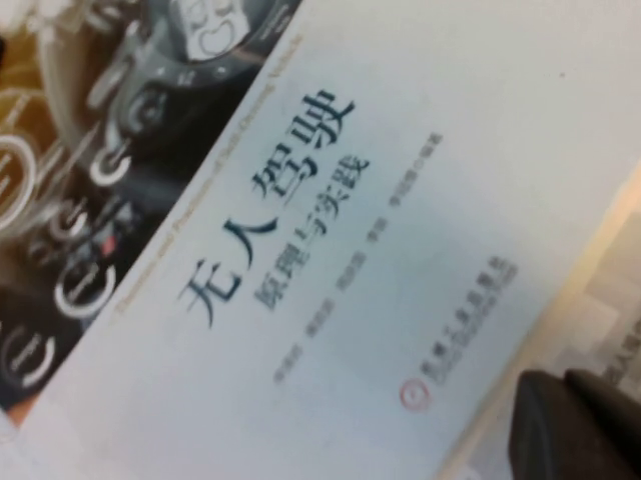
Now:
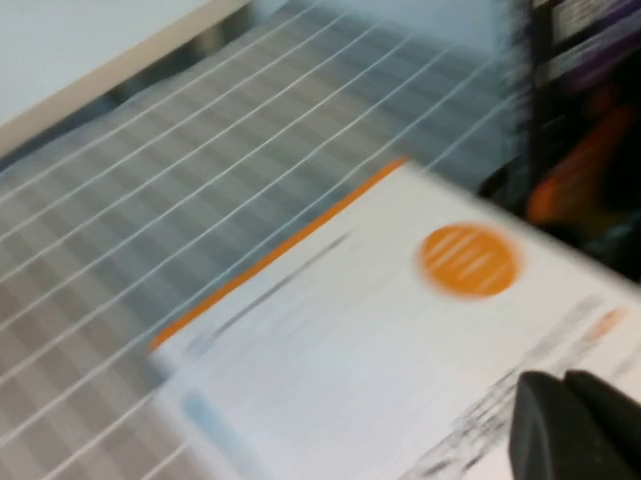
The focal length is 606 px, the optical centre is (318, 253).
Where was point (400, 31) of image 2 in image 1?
out of view
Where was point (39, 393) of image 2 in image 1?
out of view
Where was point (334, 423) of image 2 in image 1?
[133, 423]
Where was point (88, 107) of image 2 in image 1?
out of view
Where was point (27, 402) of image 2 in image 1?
out of view
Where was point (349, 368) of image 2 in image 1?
[147, 330]
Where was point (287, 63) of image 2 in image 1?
out of view
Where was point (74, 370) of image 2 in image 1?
out of view
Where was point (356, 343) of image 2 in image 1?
[154, 287]
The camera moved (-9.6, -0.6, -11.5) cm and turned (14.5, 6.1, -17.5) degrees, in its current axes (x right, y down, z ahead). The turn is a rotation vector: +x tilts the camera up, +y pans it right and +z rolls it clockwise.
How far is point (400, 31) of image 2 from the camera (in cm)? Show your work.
Same point in image 1: out of view, so can't triangulate
Depth by eye ≈ 62.5 cm
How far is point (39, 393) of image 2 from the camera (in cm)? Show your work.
Same point in image 1: out of view, so can't triangulate
Depth by eye ≈ 42.0 cm
